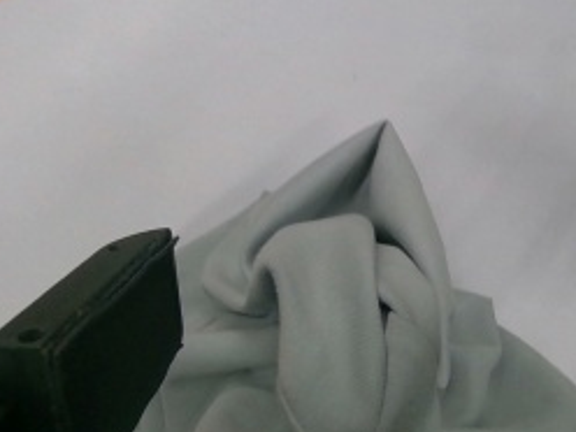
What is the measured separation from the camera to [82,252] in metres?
0.28

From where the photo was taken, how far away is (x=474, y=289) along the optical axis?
0.27 meters

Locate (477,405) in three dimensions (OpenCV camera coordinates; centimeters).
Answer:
(9.1, 9.2, 23.3)

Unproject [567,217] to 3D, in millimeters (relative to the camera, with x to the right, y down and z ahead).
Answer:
(174, 1, 295)

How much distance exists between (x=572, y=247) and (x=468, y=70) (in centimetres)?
14.4

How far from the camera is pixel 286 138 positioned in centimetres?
31.9

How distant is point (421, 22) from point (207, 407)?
30.2cm

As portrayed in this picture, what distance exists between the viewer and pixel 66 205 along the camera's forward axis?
29.5cm

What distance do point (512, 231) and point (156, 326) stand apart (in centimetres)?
25.9

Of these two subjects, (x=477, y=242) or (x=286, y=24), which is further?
(x=286, y=24)

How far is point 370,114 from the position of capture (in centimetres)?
32.9

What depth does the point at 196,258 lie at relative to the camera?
10.88 inches

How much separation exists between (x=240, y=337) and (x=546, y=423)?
15.4 centimetres

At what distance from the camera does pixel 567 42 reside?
36.3 centimetres

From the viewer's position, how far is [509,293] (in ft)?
0.89

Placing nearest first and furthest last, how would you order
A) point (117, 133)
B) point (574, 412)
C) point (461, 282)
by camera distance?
point (574, 412)
point (461, 282)
point (117, 133)

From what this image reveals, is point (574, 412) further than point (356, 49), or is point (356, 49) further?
point (356, 49)

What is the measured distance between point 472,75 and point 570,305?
0.564ft

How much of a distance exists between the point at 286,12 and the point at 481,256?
0.22m

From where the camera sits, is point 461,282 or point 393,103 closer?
point 461,282

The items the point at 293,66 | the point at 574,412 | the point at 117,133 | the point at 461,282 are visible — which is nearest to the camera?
the point at 574,412

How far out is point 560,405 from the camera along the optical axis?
231 millimetres

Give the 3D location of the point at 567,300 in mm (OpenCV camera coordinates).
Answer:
(160, 48, 270)
